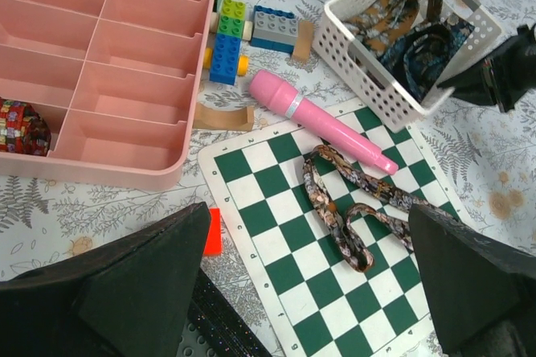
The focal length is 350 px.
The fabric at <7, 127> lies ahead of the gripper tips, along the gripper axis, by 0.137 m.
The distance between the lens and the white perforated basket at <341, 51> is 0.508 m.
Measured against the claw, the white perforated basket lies right.
